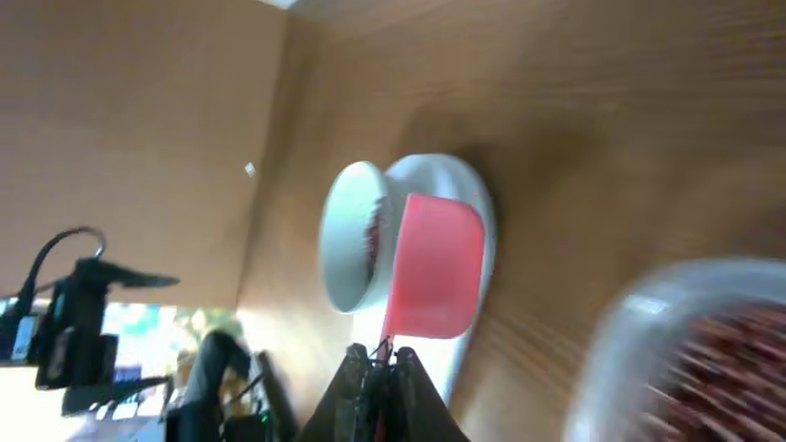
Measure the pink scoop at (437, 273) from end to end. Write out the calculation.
True span ≈ 4.2 cm
Opposite edges: (427, 337), (450, 200)
Span in pixels = √((450 - 427)² + (337 - 200)²) = 139 px
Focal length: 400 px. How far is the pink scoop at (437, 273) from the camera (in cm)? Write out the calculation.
Distance from the camera = focal length · true span / span in pixels = 400 · 4.2 / 139 = 12.1 cm
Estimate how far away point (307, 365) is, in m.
0.60
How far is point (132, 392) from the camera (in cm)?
37.2
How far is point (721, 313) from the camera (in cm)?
13.4
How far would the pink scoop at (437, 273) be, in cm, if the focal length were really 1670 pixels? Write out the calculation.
Distance from the camera = focal length · true span / span in pixels = 1670 · 4.2 / 139 = 50.5 cm
